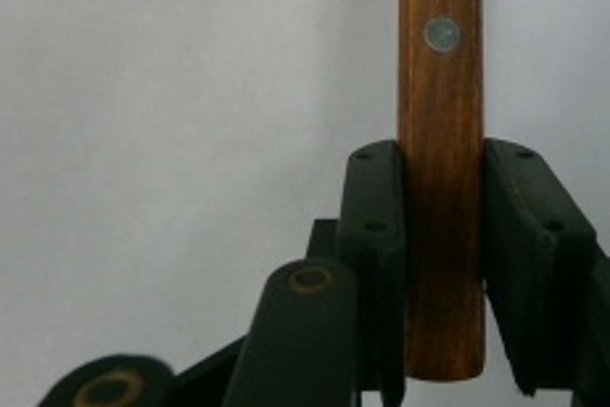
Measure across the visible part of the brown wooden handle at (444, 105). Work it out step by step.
Actual size ≈ 1.2 cm
Edge pixels: (400, 105), (481, 105)
Size in the image = 481 - 400 = 81 px
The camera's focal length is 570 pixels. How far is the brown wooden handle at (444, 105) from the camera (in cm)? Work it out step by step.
Depth = focal length × actual size / size in the image = 570 × 1.2 / 81 = 8.4 cm
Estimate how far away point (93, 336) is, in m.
0.123
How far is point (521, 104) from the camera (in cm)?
12.5
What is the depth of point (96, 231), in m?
0.122
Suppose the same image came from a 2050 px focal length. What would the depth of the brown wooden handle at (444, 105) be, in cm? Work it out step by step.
Depth = focal length × actual size / size in the image = 2050 × 1.2 / 81 = 30.4 cm
